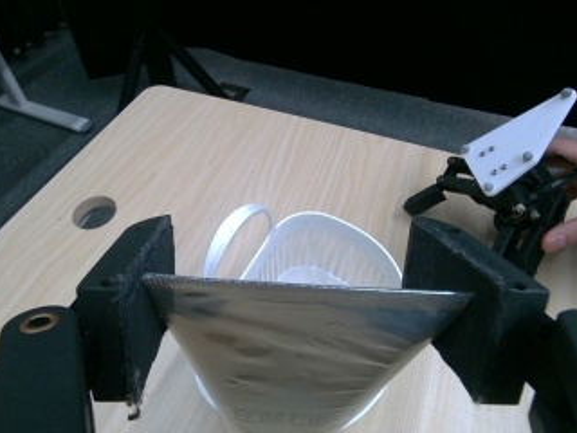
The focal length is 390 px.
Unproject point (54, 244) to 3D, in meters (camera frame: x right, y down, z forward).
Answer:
(-0.250, 0.030, 0.398)

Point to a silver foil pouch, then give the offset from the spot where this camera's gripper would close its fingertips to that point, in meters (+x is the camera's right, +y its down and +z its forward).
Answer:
(298, 349), offset (0.002, 0.018, -0.039)

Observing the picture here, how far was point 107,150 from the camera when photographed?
1.617ft

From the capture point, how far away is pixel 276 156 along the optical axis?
0.49 m

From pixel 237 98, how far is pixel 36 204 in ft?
3.93

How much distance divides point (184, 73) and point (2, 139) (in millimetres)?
802

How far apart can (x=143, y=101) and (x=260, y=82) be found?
112.1 centimetres

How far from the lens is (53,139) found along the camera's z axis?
4.842 feet

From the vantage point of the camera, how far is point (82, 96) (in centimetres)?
165.6

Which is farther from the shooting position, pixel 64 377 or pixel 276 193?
pixel 276 193

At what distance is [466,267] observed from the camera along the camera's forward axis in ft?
0.26

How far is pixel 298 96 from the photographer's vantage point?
1549mm

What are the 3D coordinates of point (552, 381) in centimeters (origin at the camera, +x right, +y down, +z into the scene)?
(4.3, 2.7, 6.7)

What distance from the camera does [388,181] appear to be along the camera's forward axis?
1.551ft

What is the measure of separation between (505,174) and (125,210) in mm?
370

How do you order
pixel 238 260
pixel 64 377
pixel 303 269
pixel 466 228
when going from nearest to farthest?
pixel 64 377, pixel 303 269, pixel 238 260, pixel 466 228

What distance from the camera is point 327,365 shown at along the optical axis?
0.08 metres

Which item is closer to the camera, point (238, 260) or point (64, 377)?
point (64, 377)

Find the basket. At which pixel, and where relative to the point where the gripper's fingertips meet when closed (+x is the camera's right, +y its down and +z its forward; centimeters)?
(343,233), offset (4.2, 0.6, 19.4)
